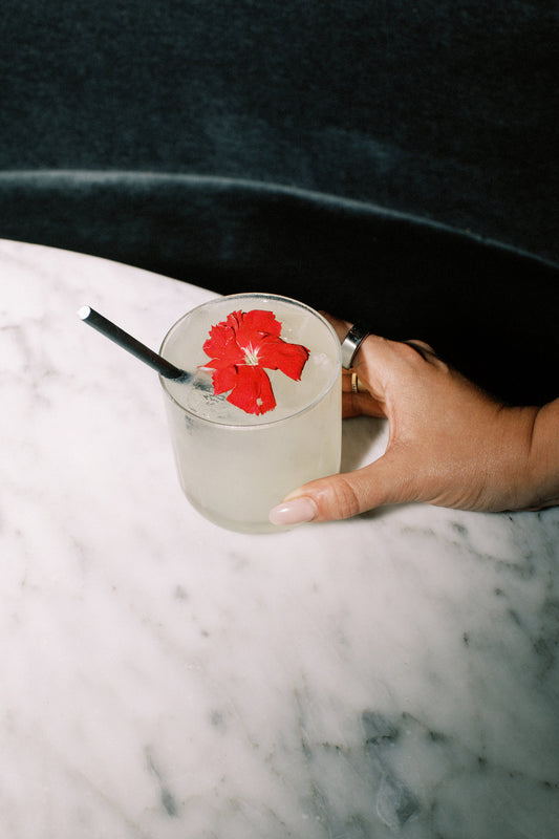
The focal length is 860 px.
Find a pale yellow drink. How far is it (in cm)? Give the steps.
Pixel: (240, 438)
Opposite edges: (232, 529), (274, 296)
Span in pixels = sqrt((274 - 232)**2 + (529 - 296)**2) = 237 px
Real span ~ 11.2 cm
Depth = focal length * real span / span in pixels = 860 * 11.2 / 237 = 40.6 cm
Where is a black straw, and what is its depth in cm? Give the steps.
Pixel: (131, 344)
Opposite edges: (79, 309), (185, 380)
Span in pixels = sqrt((185 - 79)**2 + (380 - 309)**2) = 128 px
Real span ~ 5.7 cm
Depth = focal length * real span / span in pixels = 860 * 5.7 / 128 = 38.3 cm
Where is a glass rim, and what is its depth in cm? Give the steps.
Pixel: (269, 422)
Opposite edges: (159, 375), (340, 346)
Span in pixels = sqrt((340 - 159)**2 + (375 - 346)**2) = 183 px
Real span ~ 8.1 cm
Depth = focal length * real span / span in pixels = 860 * 8.1 / 183 = 38.1 cm
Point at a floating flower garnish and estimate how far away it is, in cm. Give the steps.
Pixel: (251, 359)
Opposite edges: (244, 312), (259, 413)
Span in pixels = sqrt((259 - 244)**2 + (413 - 312)**2) = 102 px
Real span ~ 4.7 cm
Depth = focal length * real span / span in pixels = 860 * 4.7 / 102 = 39.6 cm
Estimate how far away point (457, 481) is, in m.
0.455
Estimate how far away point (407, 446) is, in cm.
46.5
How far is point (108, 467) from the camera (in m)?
0.487
